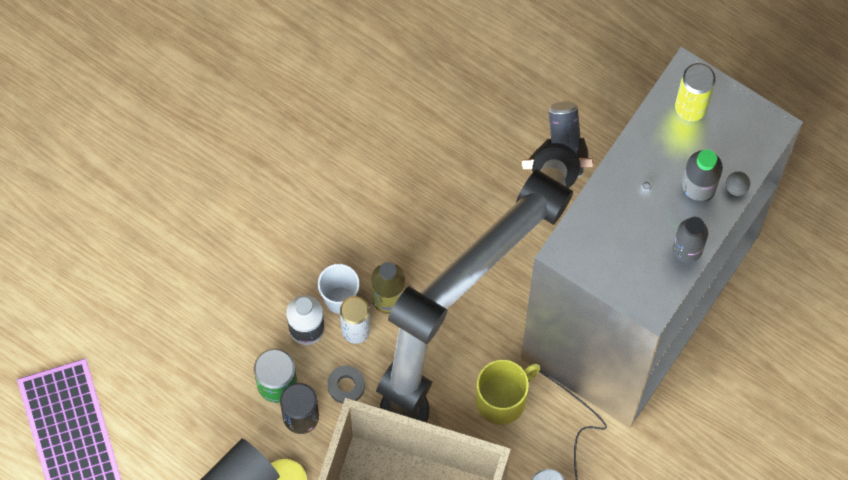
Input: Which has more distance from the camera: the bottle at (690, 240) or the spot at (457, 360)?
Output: The spot at (457, 360)
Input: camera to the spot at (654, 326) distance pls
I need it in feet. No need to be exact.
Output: 15ft
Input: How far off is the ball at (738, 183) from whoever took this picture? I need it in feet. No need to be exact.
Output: 15ft
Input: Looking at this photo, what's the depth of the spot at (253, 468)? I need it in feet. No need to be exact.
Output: 15ft
